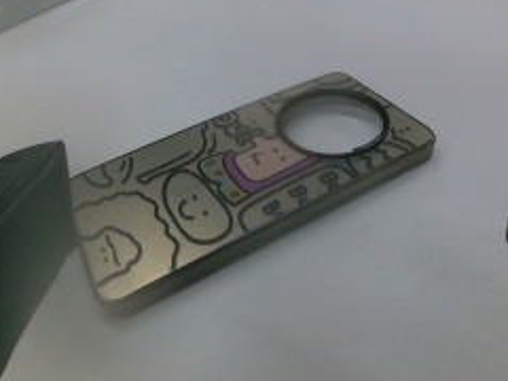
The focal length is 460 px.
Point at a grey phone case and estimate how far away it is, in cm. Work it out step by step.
Pixel: (202, 195)
Edges: (82, 251), (405, 113)
Size in pixels = √((405 − 82)² + (251 − 113)²) = 351 px
Physical size ≈ 16.6 cm
Distance from the camera = focal length × physical size ÷ size in pixels = 460 × 16.6 ÷ 351 = 21.8 cm
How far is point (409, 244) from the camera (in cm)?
18.4
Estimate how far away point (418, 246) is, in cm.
18.3
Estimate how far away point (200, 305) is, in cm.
17.2
